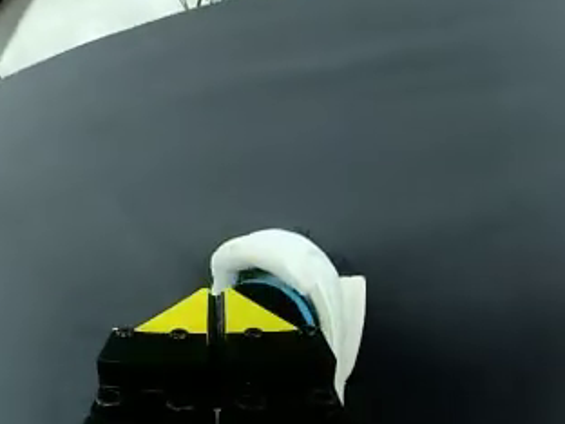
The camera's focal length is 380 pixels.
Prompt: Which sits closer to the camera, pixel [484, 87] or the white tongue at pixel [296, 265], in this frame? Reply in plain English.
Response: The white tongue at pixel [296, 265] is closer.

Prompt: Camera-to-pixel [89, 109] range? Reply in plain English.
Response: Close to 16.1 in.

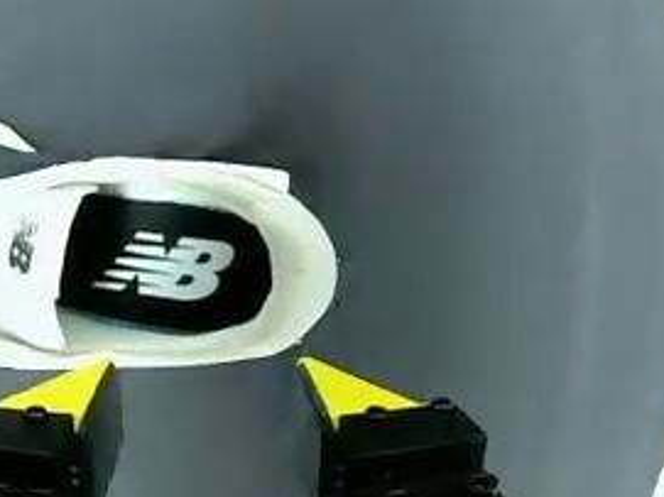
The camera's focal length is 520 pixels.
Prompt: Which sits closer to the camera, pixel [640, 8] or pixel [214, 57], in this frame? Reply in plain English.
Response: Pixel [214, 57] is closer.

Prompt: Camera-to-pixel [47, 55] range? Reply in plain English.
Response: Close to 9.1 in.

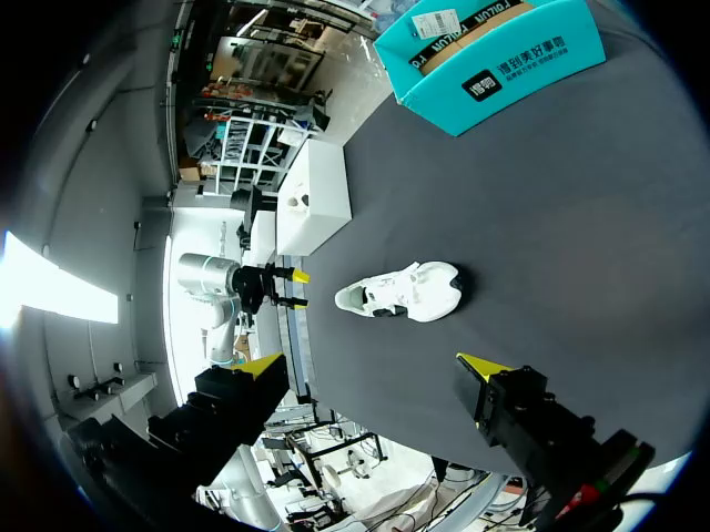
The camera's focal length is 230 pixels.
Prompt: Which sits closer to the camera, pixel [416, 323] or the white shoe at pixel [399, 297], in this frame? Reply in plain English.
Response: The white shoe at pixel [399, 297] is closer.

Prompt: Camera-to-pixel [260, 162] range? Reply in plain English.
Response: Close to 141.4 in.

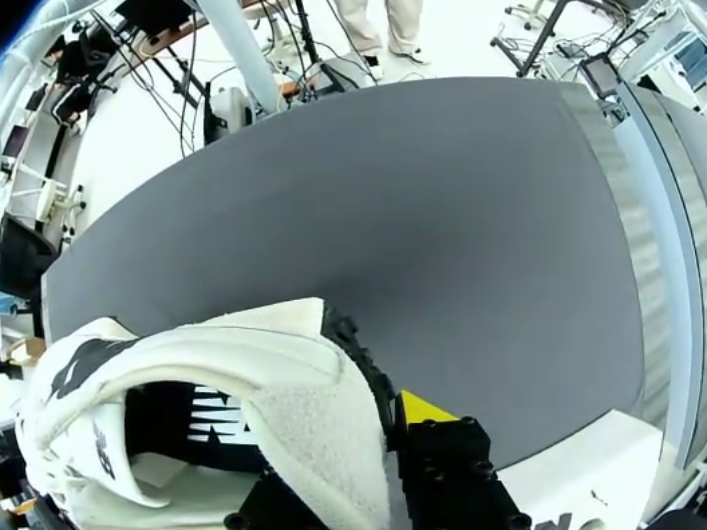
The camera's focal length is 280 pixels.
Prompt: Camera-to-pixel [461, 300] range? Reply in plain English.
Response: Close to 14.3 in.

